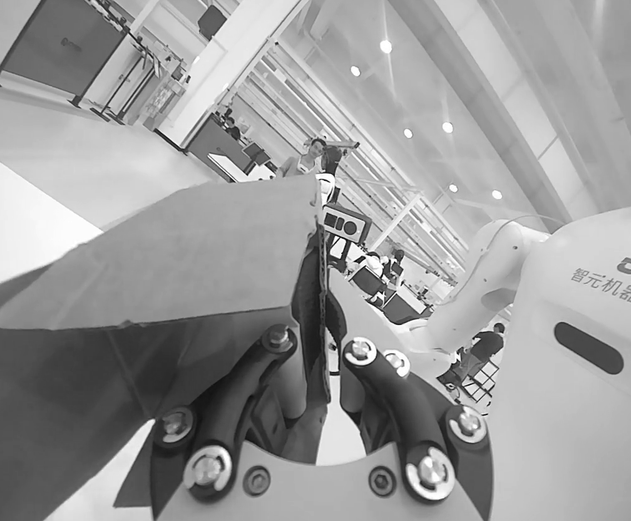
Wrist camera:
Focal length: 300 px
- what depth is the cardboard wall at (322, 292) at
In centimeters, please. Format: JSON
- {"answer_cm": 11.8}
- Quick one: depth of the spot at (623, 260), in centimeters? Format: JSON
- {"answer_cm": 24.5}
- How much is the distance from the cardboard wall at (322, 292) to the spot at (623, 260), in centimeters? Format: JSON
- {"answer_cm": 30.0}
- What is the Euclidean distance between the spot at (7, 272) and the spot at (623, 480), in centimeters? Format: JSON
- {"answer_cm": 71.0}
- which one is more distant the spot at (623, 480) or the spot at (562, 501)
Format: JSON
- {"answer": "spot at (562, 501)"}
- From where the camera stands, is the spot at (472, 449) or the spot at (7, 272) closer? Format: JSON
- {"answer": "spot at (472, 449)"}
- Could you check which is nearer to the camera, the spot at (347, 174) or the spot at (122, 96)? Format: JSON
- {"answer": "spot at (122, 96)"}
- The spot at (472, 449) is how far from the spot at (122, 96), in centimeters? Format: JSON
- {"answer_cm": 580.8}
